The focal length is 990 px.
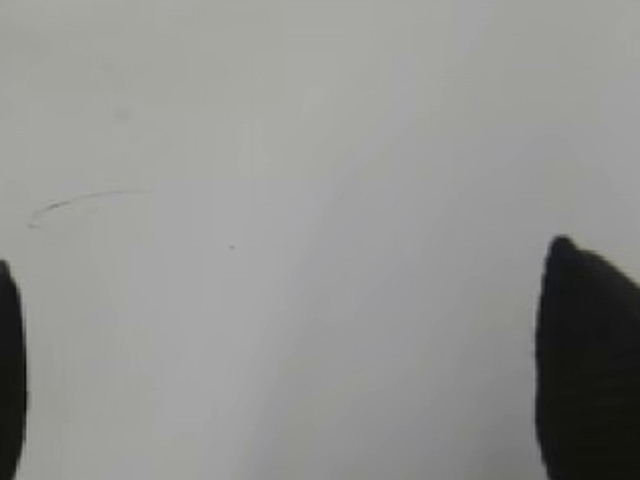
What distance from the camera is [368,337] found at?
344 mm

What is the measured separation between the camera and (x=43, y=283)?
0.352m

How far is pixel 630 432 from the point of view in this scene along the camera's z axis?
0.326 feet

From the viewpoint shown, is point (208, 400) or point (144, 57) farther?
point (144, 57)

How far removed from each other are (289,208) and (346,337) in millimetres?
54

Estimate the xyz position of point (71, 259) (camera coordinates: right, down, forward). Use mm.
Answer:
(-89, 7, 357)

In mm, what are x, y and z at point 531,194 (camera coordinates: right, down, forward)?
(79, -17, 373)

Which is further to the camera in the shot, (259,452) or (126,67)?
(126,67)

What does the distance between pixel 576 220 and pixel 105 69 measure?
0.634 feet

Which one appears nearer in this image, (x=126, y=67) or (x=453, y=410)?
(x=453, y=410)

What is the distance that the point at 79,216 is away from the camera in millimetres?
365

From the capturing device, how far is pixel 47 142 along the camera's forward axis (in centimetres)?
38.0

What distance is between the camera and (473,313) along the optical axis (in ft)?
1.147

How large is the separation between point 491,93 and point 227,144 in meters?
0.108

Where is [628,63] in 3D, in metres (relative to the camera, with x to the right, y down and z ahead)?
(0.126, -0.072, 0.403)

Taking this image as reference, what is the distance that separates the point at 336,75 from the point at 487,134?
0.065 m

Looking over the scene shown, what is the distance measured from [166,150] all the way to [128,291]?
60 millimetres

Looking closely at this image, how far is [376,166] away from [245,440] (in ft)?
0.373

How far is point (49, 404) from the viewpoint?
332 millimetres

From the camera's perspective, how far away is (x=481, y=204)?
37.0 cm

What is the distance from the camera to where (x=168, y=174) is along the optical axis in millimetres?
374
